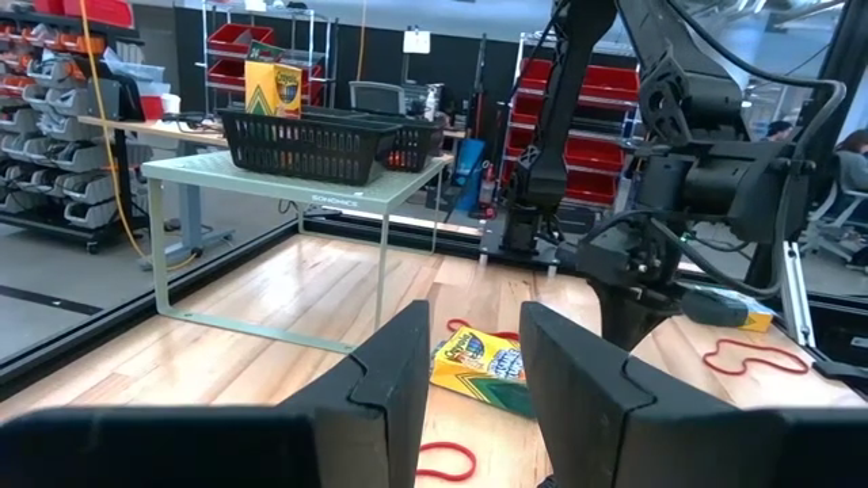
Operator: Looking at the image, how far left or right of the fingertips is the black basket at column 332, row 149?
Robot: 0.105m left
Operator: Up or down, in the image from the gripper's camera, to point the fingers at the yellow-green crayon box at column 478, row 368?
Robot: Down
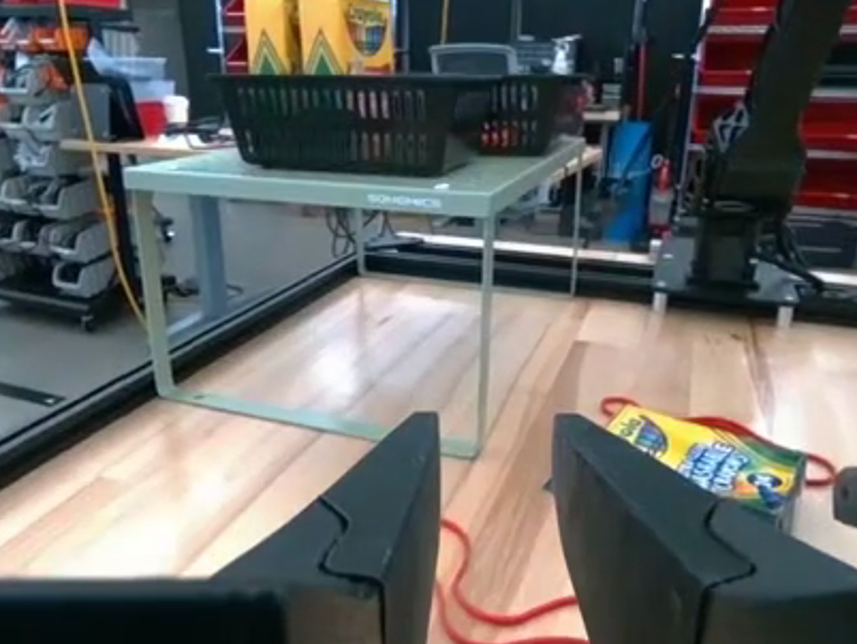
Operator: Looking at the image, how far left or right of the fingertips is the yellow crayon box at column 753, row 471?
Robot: 0.147m right
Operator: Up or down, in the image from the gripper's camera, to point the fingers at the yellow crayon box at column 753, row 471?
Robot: Down
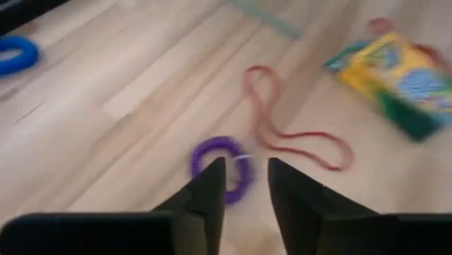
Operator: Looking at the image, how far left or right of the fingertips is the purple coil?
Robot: 0.015m left
